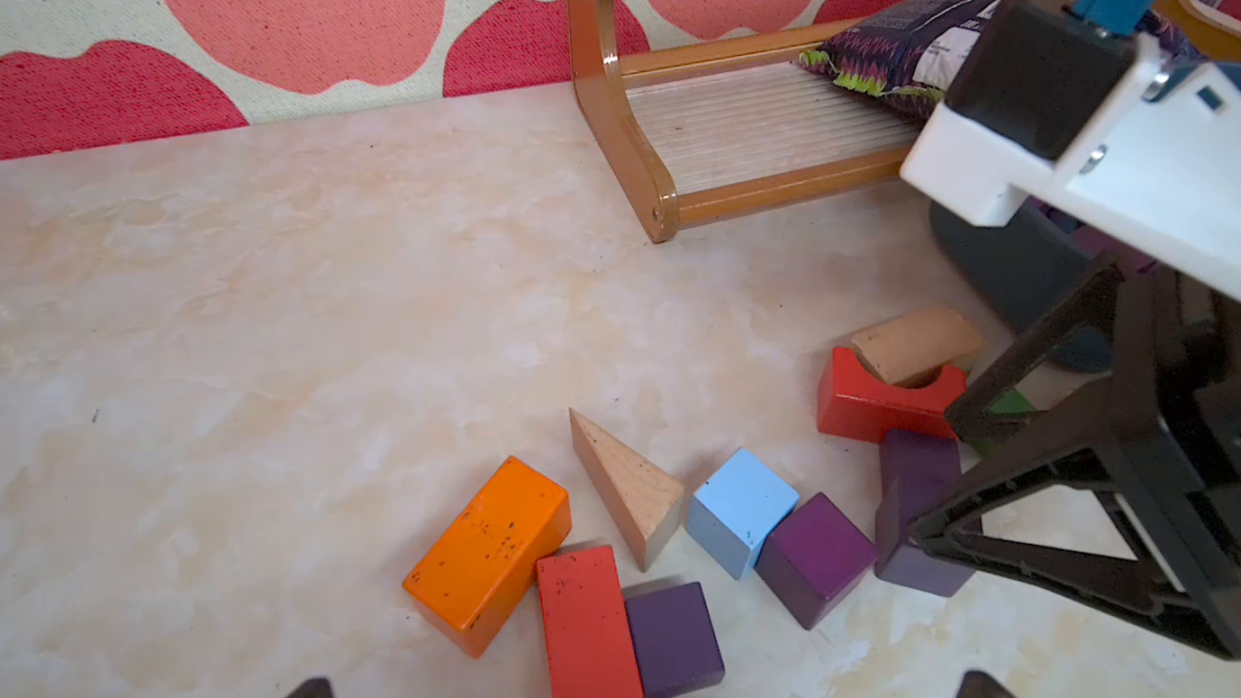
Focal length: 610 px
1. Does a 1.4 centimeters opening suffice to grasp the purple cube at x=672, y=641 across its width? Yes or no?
no
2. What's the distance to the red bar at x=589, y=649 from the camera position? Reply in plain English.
The red bar at x=589, y=649 sits about 20.8 centimeters away.
